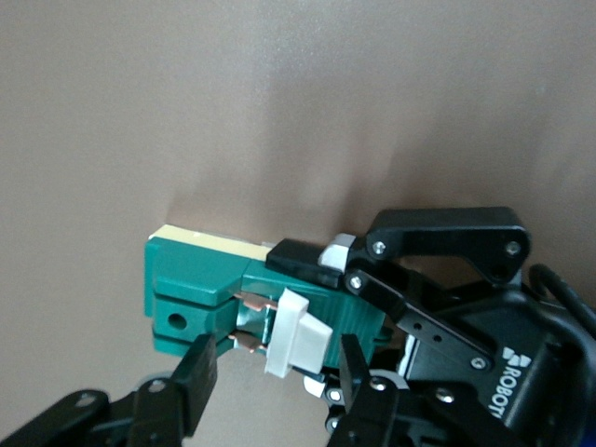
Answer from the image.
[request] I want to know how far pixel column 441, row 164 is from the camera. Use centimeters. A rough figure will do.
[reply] 16 cm
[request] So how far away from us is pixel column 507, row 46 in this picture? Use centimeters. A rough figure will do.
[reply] 14 cm
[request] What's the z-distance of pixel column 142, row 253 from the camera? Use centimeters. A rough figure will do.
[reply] 20 cm
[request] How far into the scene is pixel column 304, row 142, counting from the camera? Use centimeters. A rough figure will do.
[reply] 17 cm
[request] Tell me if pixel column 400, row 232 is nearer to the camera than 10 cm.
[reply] no
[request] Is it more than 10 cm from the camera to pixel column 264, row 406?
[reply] yes
